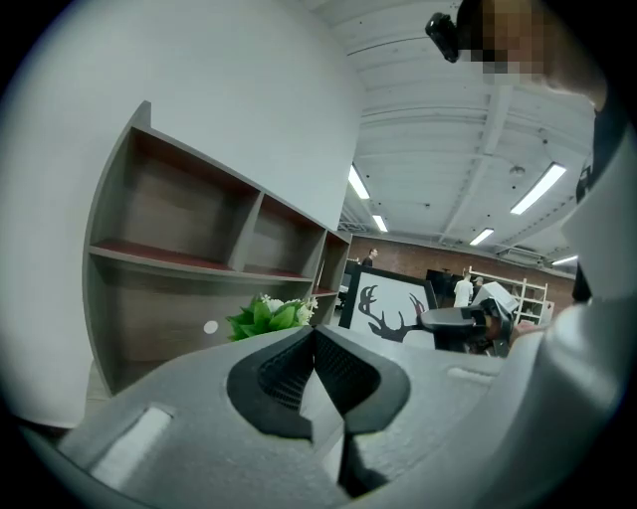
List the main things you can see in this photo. There is a shelf unit, a green plant with white flowers, a framed deer picture, ceiling lights, people, a white rack and a gripper.
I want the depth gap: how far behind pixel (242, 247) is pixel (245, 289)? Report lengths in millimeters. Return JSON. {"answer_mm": 151}
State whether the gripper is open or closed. The gripper looks partly open, with its fingertips close together and a gap between the fingers nearer the camera.
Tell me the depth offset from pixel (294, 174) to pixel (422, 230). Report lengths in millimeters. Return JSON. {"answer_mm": 3549}
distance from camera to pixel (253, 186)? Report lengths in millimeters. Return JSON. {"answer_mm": 325}
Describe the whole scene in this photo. The view looks past a gripper's dark ribbed fingers into a large room with a white ceiling and long bright lights. A grey shelf unit with open compartments stands against a white wall on the left, near a plant with green leaves and white flowers. On the right are a framed picture of a dark antlered deer, a person up close whose face is blurred out, and other people farther back.
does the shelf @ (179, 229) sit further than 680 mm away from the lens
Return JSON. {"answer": false}
